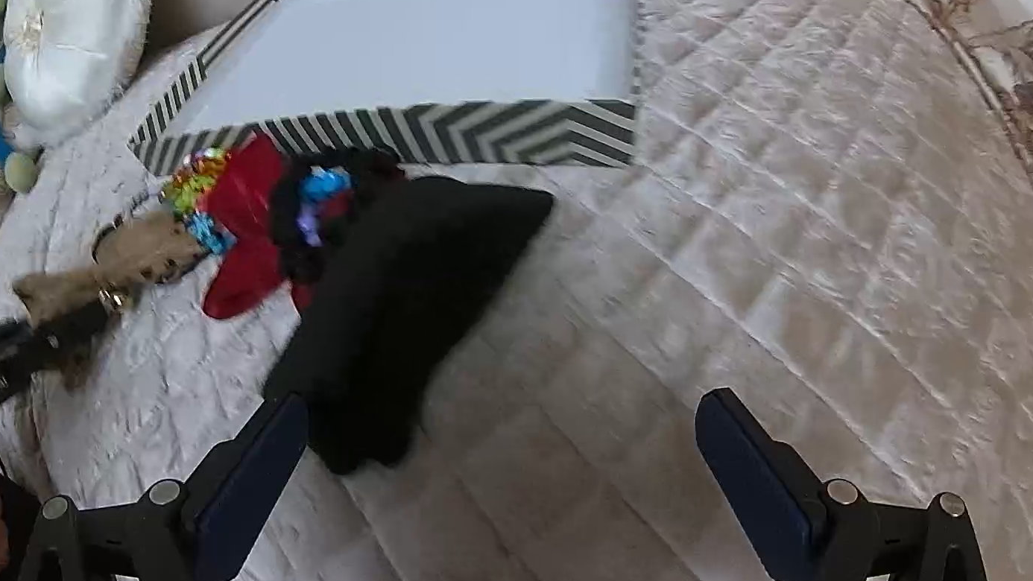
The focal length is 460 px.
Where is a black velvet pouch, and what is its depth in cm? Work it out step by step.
Position in the image: (422, 263)
Edges: (327, 266), (456, 342)
Size in pixels = sqrt((456 - 327)**2 + (342 - 266)**2) = 150 px
Physical size ~ 4.8 cm
Depth = focal length * physical size / size in pixels = 460 * 4.8 / 150 = 14.7 cm
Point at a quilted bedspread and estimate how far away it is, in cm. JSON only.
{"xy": [824, 233], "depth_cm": 14.9}
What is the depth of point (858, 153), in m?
0.165
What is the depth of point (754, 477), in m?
0.075
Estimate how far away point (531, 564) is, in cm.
11.0
